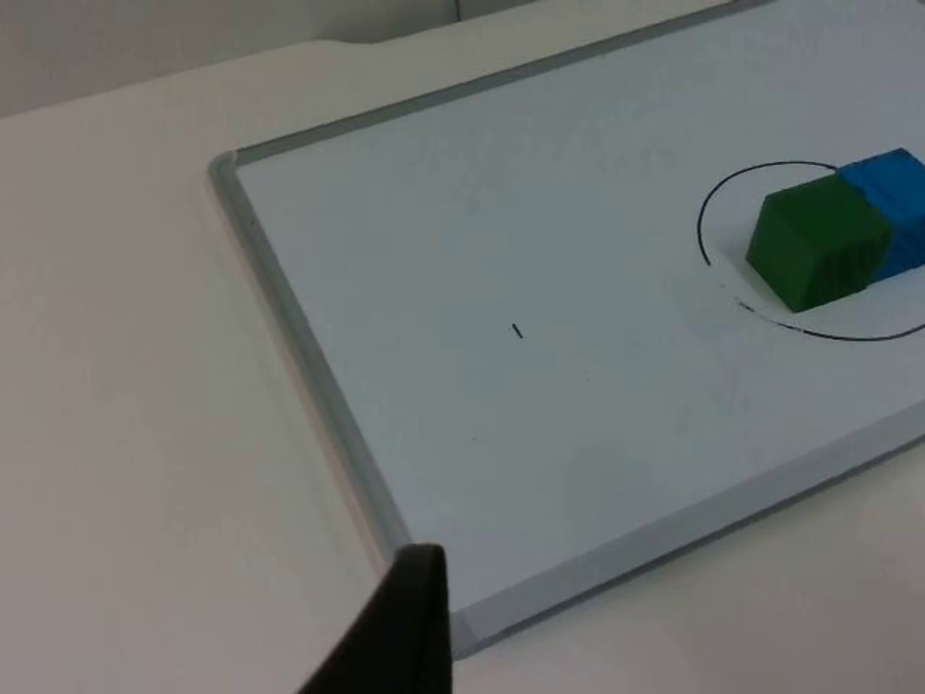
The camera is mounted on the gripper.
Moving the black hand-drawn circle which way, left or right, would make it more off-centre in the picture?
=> right
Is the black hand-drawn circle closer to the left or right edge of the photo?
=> right
